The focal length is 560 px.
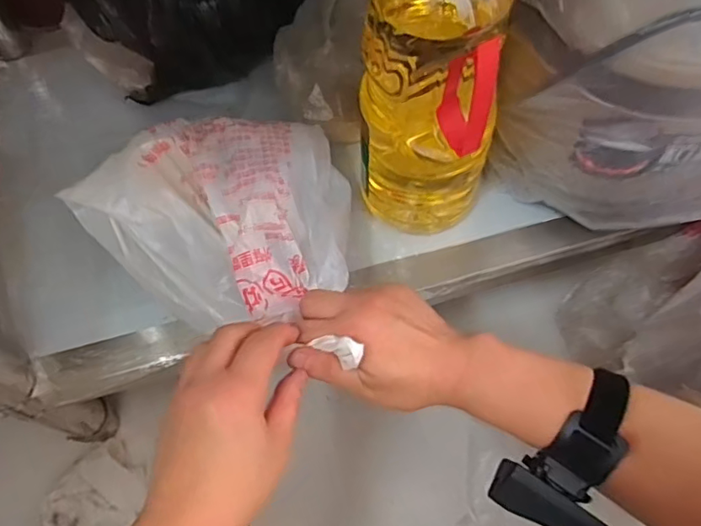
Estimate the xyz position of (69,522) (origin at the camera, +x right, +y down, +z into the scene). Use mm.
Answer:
(-297, 274, 589)

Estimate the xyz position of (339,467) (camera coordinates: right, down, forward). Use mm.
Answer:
(-12, 217, 593)

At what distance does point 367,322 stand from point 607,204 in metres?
0.233

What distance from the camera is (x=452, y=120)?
16.48 inches

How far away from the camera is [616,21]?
33.2cm

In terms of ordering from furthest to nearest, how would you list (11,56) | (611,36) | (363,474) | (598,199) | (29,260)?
(11,56) → (363,474) → (29,260) → (598,199) → (611,36)

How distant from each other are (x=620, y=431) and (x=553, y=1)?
0.887ft

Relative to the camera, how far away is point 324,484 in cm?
59.1

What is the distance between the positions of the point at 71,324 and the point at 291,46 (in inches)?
12.98

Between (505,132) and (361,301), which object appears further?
(505,132)

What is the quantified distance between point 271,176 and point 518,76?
19.8 cm

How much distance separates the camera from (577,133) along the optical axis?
1.326ft

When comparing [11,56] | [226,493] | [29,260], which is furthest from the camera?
[11,56]

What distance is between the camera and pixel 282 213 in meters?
0.416

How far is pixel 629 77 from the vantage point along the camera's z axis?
1.145ft

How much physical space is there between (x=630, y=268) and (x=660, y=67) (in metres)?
0.321

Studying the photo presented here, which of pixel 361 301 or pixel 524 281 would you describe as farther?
pixel 524 281

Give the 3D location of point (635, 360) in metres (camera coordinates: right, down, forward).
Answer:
(0.239, 0.082, 0.467)

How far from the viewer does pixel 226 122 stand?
0.449 m

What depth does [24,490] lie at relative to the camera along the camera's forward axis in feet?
2.096

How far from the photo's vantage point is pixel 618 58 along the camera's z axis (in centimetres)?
34.2

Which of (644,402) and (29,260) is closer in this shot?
(644,402)

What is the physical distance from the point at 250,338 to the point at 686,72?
1.019 ft
